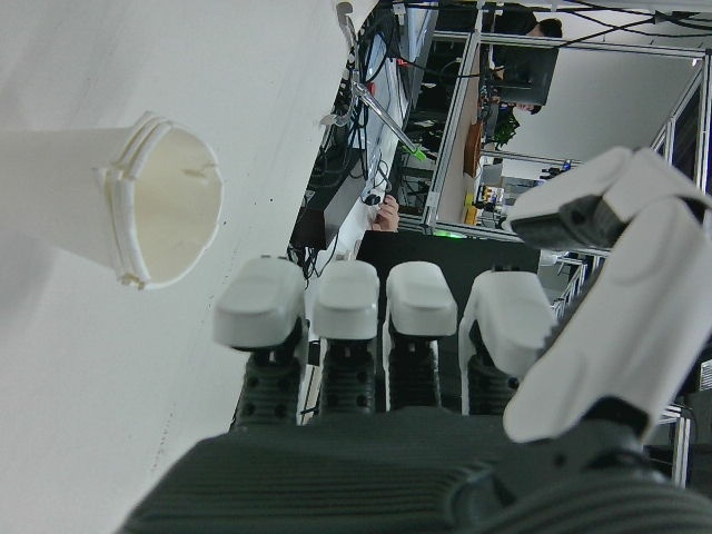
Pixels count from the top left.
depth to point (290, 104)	0.63 m
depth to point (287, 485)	0.08 m
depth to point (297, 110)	0.65 m
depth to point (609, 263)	0.09 m
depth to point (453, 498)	0.07 m
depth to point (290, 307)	0.13 m
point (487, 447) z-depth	0.09 m
